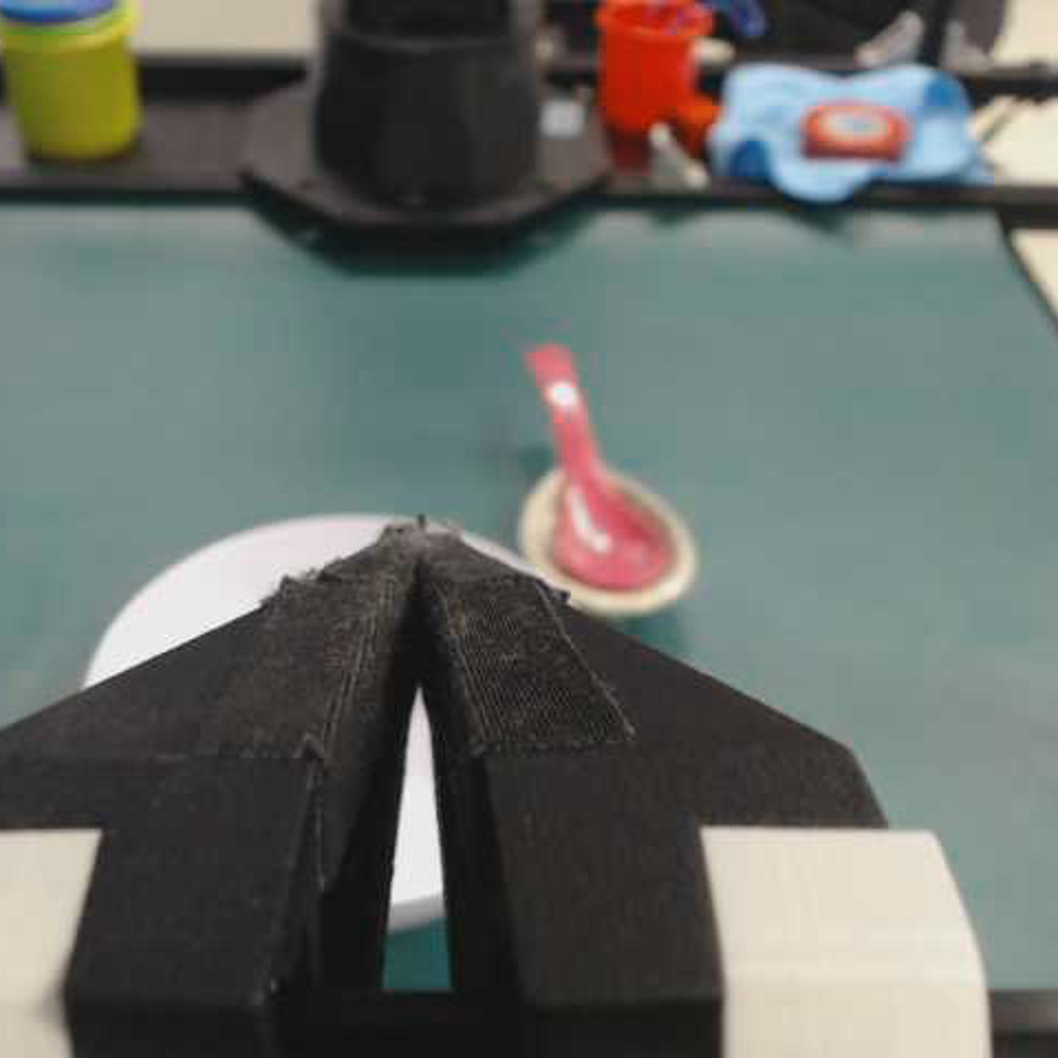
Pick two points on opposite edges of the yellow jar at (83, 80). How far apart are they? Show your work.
True span ≈ 8.1 cm
Edge pixels: (5, 80), (137, 80)
Span in the image = 137 − 5 = 132 px
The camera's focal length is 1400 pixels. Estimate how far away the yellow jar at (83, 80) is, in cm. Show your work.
Distance = focal length × true span ÷ span in the image = 1400 × 8.1 ÷ 132 = 85.9 cm
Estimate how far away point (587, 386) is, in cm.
70.5
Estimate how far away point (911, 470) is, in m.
0.65
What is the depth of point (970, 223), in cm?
87.4
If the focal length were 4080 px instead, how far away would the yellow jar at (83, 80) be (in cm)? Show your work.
Distance = focal length × true span ÷ span in the image = 4080 × 8.1 ÷ 132 = 250.4 cm
